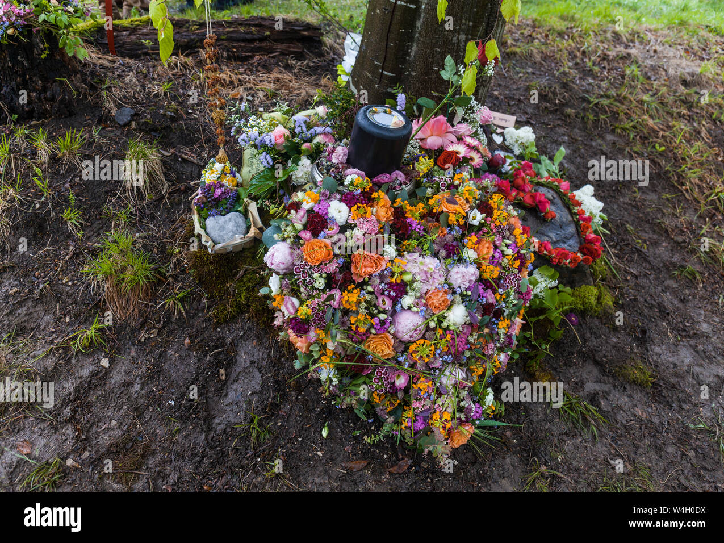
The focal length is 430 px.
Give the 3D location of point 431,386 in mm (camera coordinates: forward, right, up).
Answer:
(2064, 336, -552)

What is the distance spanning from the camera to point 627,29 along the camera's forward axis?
16.2 ft

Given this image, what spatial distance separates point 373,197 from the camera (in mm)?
2201

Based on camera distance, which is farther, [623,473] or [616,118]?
[616,118]

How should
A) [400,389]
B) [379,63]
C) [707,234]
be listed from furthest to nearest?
[707,234] → [379,63] → [400,389]

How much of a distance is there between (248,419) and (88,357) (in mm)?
955

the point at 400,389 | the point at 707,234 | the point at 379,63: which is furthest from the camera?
the point at 707,234

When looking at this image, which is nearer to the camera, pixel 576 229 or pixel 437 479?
pixel 437 479

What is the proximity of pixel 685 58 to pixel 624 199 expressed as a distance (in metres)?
2.42

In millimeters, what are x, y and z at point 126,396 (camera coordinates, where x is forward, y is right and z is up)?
(2277, -1243, -658)

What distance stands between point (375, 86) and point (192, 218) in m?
1.44

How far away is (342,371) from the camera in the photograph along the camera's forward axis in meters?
2.21

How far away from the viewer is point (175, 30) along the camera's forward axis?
11.7ft

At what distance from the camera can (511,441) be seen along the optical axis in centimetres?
239

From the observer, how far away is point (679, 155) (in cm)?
383

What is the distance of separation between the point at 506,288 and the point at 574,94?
2.91 m

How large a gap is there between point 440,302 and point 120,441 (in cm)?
173

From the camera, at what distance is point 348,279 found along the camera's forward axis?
6.95ft

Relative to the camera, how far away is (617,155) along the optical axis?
12.4ft

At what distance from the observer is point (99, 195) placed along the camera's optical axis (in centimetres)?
277

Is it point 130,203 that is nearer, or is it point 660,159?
point 130,203

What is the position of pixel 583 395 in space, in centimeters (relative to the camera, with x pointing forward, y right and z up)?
(261, 135, -75)

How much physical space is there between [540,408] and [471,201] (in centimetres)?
129
